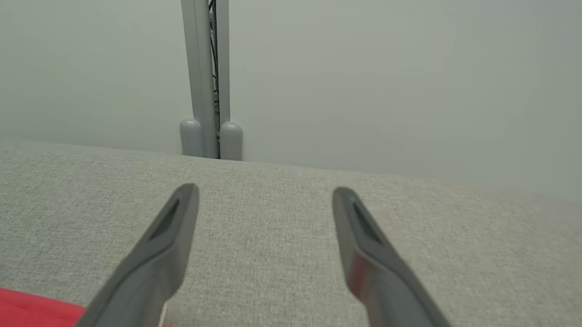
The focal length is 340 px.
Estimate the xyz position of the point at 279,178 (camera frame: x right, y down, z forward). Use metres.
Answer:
(-0.011, 0.013, 0.293)

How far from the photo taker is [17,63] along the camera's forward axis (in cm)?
52.2

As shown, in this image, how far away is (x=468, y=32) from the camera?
468mm

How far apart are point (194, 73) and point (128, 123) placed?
0.161 m

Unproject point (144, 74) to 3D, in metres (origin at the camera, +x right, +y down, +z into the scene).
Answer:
(-0.232, -0.142, 0.527)

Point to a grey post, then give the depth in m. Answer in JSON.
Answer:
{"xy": [205, 68], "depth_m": 0.525}

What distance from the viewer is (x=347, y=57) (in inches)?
19.64

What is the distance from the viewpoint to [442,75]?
50.5 centimetres

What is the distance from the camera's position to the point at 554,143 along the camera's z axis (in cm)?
55.5

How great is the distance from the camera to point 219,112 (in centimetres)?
57.4

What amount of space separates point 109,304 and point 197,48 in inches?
19.58

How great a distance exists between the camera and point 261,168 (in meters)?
0.312

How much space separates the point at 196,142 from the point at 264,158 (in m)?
0.124

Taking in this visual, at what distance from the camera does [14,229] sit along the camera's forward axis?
20.9 cm

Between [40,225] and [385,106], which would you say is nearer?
[40,225]

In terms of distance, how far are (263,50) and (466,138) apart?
1.155 feet

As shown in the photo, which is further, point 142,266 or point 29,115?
point 29,115

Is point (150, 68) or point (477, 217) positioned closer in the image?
point (477, 217)
